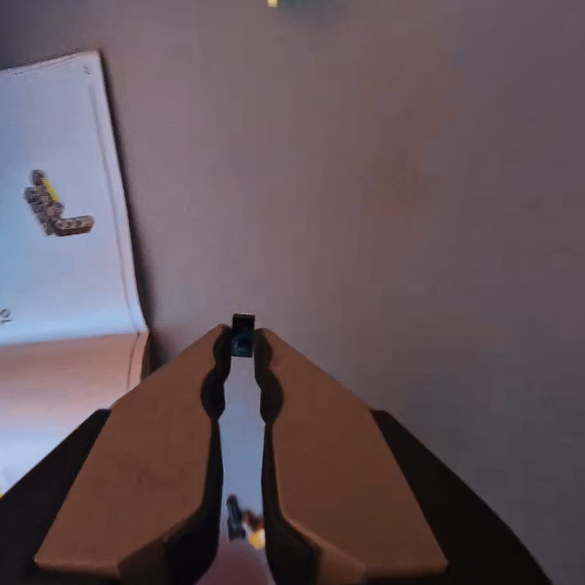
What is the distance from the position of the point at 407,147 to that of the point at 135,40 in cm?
12.1

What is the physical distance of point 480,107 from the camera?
191 millimetres

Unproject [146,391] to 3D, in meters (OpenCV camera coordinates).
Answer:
(-0.035, 0.024, 0.094)

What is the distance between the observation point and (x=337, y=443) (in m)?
0.083

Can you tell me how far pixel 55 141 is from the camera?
0.192m

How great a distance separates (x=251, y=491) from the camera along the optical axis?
8.21 inches

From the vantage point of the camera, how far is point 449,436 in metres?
0.204

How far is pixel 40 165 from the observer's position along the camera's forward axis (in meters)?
0.193

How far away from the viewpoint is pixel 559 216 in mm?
194

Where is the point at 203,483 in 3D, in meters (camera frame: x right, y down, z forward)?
(-0.017, 0.036, 0.070)

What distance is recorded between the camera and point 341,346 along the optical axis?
0.200 metres

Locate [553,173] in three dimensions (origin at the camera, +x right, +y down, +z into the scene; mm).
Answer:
(102, -43, 193)

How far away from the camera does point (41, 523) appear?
5.9 cm
